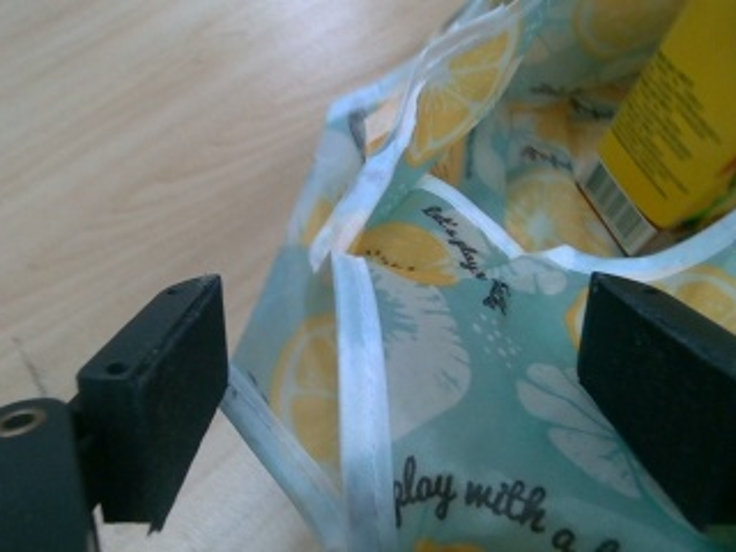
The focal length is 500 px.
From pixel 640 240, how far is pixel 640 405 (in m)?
0.130

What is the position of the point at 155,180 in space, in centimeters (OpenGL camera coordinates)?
(-9.6, 4.3, -22.0)

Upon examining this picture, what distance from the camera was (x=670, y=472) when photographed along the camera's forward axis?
7.5cm

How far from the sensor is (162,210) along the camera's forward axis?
21.3cm

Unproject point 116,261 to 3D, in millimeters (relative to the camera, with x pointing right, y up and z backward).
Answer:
(-105, 6, -203)

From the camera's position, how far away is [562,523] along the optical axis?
0.238 feet

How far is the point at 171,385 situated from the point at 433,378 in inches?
1.57

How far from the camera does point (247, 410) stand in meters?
0.091

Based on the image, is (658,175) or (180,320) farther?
(658,175)

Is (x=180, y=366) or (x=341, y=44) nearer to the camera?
(x=180, y=366)

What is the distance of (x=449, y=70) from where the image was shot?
0.131 m

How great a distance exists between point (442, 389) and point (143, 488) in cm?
4.5

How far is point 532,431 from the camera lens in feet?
0.265

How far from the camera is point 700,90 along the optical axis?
14.5 centimetres

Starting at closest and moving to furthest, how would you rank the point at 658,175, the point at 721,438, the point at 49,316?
the point at 721,438
the point at 658,175
the point at 49,316

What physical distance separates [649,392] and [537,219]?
136 mm

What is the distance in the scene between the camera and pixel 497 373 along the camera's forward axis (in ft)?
0.281

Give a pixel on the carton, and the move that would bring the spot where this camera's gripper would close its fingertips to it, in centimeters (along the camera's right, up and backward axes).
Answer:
(716, 104), offset (9.2, 5.6, -2.9)
